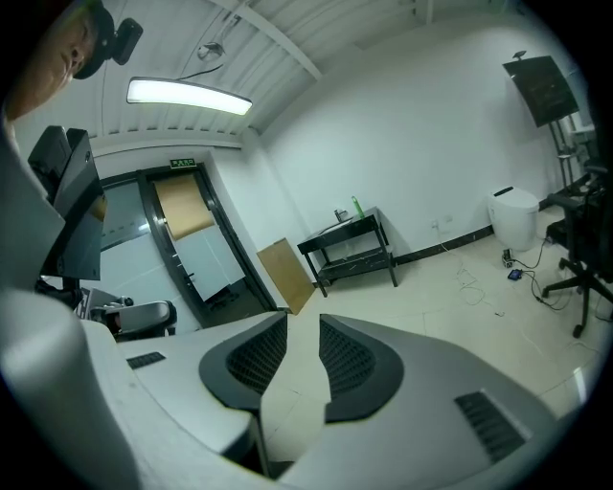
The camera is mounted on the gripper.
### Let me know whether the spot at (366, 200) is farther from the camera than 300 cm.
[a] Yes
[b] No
b

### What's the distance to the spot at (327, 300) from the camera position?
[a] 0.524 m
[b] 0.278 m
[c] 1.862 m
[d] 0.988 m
c

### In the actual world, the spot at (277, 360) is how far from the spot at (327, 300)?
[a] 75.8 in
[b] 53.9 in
a

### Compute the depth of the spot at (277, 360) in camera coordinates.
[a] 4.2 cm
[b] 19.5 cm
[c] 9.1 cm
c

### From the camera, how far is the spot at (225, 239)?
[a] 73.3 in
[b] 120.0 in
a

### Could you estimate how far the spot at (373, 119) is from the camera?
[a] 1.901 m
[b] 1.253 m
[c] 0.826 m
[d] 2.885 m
b

